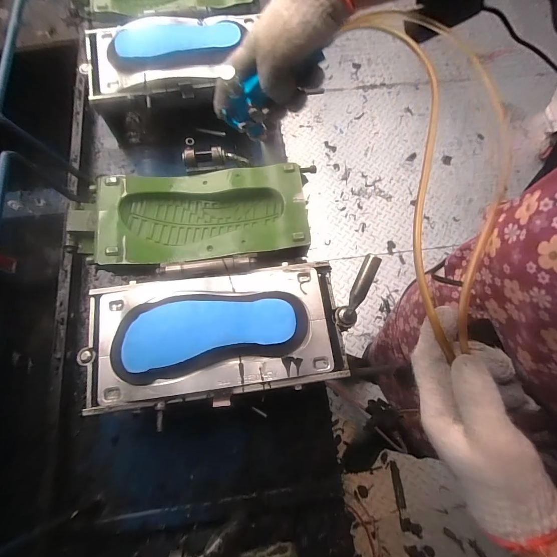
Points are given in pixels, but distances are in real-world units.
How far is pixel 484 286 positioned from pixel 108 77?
80.4cm

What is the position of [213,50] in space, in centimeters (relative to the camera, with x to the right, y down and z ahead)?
(-13.7, -48.0, 64.5)

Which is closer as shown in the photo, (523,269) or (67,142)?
(523,269)

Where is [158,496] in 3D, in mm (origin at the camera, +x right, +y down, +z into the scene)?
(-204, 371, 521)

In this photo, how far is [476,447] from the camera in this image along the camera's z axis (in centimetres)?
20.5

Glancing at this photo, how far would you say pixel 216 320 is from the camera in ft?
1.480

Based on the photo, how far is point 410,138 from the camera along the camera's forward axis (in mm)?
1705

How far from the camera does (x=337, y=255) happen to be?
57.60 inches

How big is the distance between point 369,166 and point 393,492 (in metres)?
1.502

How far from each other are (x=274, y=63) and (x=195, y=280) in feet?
1.035

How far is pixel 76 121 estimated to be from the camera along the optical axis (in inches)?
31.65

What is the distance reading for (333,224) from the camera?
1506 millimetres

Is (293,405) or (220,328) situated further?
(293,405)

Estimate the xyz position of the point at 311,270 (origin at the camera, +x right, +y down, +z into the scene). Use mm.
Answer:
(56, -14, 517)

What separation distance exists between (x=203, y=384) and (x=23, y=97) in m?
1.456

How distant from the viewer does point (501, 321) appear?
26.3 cm

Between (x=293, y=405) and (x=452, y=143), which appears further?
(x=452, y=143)

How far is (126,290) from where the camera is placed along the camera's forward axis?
0.496 m

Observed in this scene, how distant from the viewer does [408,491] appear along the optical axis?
1.153m

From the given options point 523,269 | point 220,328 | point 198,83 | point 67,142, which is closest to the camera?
point 523,269

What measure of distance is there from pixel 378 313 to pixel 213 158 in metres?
1.062

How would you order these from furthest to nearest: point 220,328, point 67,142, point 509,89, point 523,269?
point 509,89 → point 67,142 → point 220,328 → point 523,269

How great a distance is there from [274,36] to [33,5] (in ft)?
5.096
